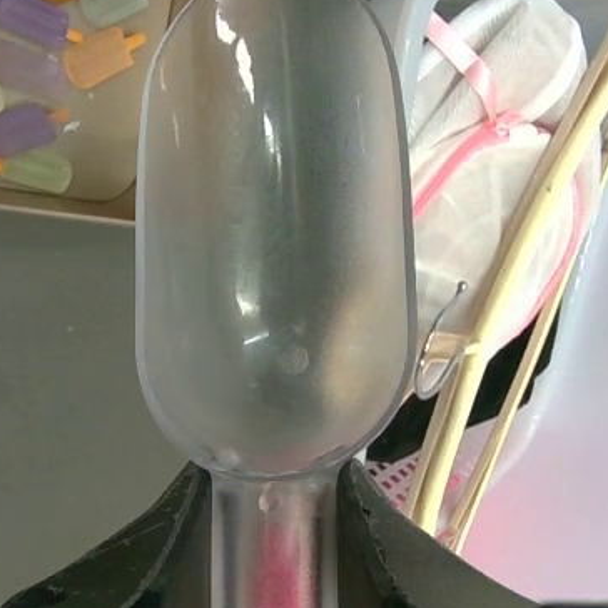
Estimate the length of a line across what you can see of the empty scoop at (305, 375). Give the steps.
True span ≈ 5.6 cm
Edge pixels: (139, 375), (410, 375)
Span in the image = 410 - 139 = 271 px
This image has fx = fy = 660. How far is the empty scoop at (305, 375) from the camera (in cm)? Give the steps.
Depth = focal length · true span / span in the image = 660 · 5.6 / 271 = 13.6 cm
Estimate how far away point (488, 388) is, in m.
0.445
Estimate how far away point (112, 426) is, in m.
0.345
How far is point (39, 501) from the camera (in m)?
0.328
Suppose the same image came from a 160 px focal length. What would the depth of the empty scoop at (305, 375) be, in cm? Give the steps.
Depth = focal length · true span / span in the image = 160 · 5.6 / 271 = 3.3 cm
